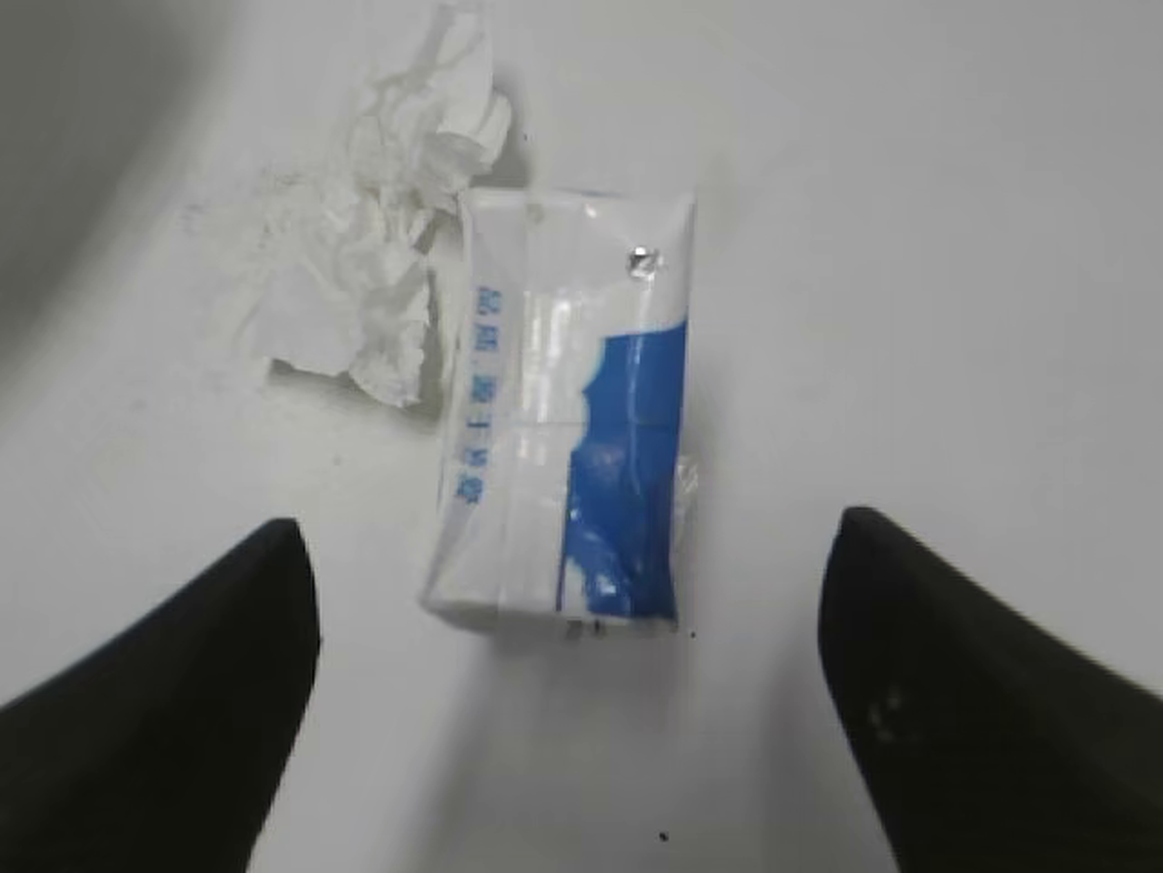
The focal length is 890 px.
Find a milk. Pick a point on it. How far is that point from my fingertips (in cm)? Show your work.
Where the fingertips would meet: pixel (576, 590), depth ≈ 12.1 cm
Milk: pixel (562, 437), depth ≈ 11.6 cm
Forward = object depth − fingertip depth = 11.6 − 12.1 = -0.5 cm
Right of the fingertips ≈ -0.2 cm
Down from the fingertips ≈ -2.1 cm
Distance = √(forward² + right² + down²) = √((-0.5)² + (-0.2)² + (-2.1)²) = 2.2 cm
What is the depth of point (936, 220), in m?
0.24
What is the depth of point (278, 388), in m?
0.22
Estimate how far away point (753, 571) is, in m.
0.22
